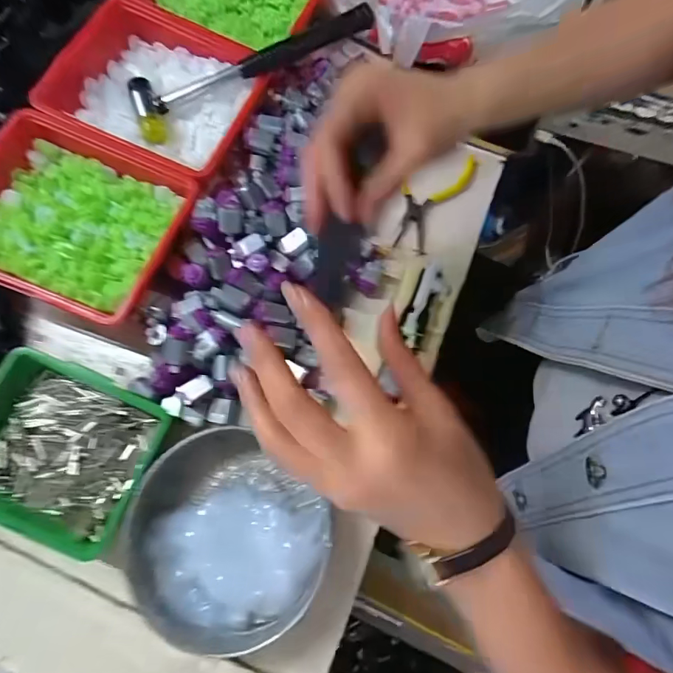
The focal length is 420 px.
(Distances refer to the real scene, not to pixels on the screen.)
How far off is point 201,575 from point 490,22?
53.9 cm

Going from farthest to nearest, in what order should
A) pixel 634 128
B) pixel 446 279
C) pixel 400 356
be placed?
pixel 634 128, pixel 446 279, pixel 400 356

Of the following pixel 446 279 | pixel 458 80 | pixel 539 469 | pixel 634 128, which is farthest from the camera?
pixel 634 128

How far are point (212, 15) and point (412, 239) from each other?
0.308 metres

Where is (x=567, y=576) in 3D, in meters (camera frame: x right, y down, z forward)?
(0.158, 0.164, 0.289)

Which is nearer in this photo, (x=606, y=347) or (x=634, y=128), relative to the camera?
(x=606, y=347)

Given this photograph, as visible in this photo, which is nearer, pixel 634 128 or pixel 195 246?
pixel 195 246

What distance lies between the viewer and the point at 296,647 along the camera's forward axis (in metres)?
0.310

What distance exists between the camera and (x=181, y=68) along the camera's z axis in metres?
0.409

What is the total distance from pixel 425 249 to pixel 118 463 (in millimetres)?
310

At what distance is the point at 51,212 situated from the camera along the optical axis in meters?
0.353

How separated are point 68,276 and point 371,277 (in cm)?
24.6

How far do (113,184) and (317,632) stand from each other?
400 mm

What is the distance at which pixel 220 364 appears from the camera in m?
0.331

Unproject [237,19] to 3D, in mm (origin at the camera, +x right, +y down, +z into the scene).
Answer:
(-100, -324, 420)

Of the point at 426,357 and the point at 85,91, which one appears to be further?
the point at 85,91

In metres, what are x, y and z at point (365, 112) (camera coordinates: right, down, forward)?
(0.016, -0.123, 0.225)

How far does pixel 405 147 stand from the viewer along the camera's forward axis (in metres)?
0.243

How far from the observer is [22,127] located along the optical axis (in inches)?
14.13

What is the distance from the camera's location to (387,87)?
9.07 inches

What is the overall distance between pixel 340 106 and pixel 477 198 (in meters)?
0.233

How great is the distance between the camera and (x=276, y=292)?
0.348 m

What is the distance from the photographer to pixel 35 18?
17.10 inches
